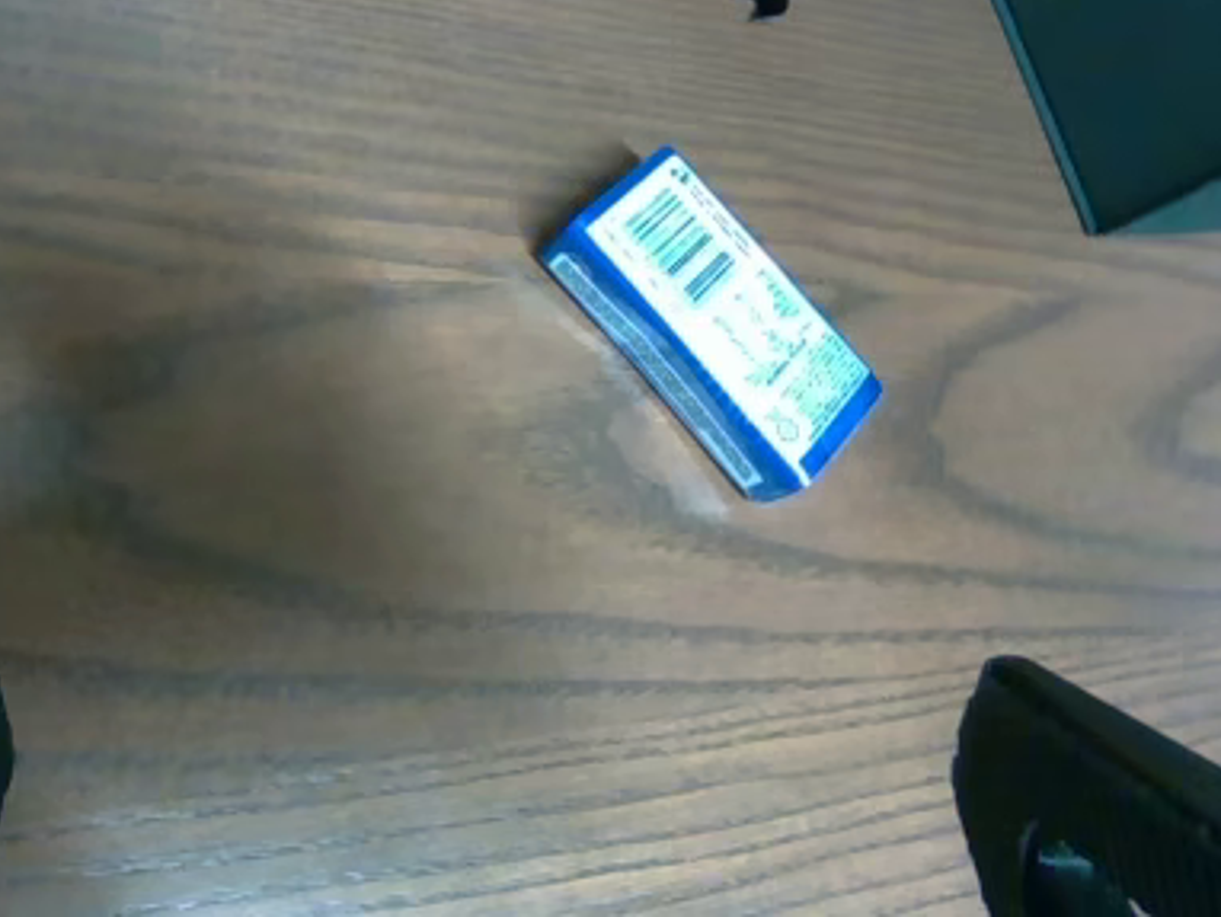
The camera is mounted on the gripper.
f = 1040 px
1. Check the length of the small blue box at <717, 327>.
7.6 centimetres.
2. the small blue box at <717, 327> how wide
I'd say 3.9 centimetres.
